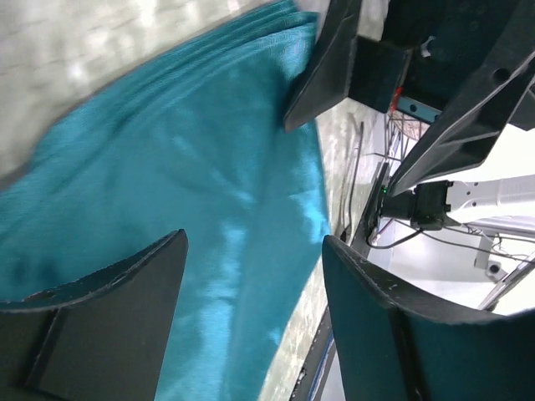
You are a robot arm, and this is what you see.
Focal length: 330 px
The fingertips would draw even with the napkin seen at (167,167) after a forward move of 1.1in.
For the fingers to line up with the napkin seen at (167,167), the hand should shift 1.6in left.
